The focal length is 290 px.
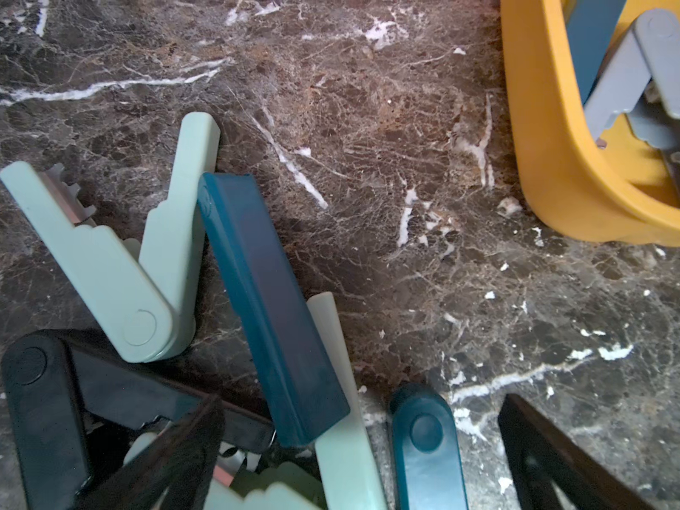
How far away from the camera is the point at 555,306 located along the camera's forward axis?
170mm

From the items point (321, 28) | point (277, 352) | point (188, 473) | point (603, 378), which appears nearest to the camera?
point (188, 473)

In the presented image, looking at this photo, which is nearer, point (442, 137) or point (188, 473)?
point (188, 473)

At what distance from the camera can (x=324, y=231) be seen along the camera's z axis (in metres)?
0.19

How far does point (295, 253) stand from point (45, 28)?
0.26m

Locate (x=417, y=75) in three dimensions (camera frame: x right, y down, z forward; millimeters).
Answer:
(59, -127, 209)

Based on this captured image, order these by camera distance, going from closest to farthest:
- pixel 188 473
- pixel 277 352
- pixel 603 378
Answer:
1. pixel 188 473
2. pixel 277 352
3. pixel 603 378

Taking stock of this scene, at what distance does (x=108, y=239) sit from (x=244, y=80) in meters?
0.14

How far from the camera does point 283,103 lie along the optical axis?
0.686ft

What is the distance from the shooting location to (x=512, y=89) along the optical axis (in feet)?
0.59

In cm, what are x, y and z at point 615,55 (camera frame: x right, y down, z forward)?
(18.4, -12.4, 17.4)

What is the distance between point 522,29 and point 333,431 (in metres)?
0.24

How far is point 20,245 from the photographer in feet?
0.65

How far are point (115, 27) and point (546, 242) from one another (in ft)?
1.16

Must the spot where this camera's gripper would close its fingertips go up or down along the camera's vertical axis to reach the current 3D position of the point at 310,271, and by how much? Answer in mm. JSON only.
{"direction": "up", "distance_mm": 38}

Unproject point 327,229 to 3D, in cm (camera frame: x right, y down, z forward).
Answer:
(-0.8, -1.6, 18.8)

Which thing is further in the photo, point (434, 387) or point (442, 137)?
point (442, 137)

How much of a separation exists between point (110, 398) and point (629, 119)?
0.35 m

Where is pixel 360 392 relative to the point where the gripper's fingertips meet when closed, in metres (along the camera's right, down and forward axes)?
(0.006, 0.026, 0.071)

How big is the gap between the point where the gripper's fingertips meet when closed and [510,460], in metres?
0.05

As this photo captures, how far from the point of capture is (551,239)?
0.18 m

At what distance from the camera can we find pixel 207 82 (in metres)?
0.22

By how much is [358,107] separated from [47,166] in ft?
0.71

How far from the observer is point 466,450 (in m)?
0.16

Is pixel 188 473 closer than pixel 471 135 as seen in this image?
Yes

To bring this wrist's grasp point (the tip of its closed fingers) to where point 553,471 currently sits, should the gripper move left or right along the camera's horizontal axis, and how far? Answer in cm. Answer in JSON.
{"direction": "right", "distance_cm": 4.6}

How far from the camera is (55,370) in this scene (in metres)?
0.15
